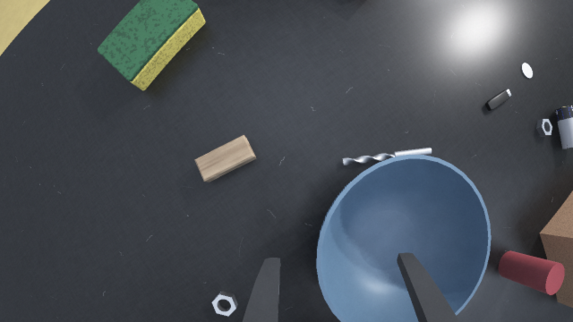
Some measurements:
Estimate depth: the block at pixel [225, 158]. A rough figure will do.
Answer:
23 centimeters.
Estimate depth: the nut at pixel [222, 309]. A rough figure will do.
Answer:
24 centimeters.
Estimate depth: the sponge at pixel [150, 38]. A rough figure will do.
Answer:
23 centimeters.
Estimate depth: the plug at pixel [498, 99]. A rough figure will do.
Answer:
25 centimeters.
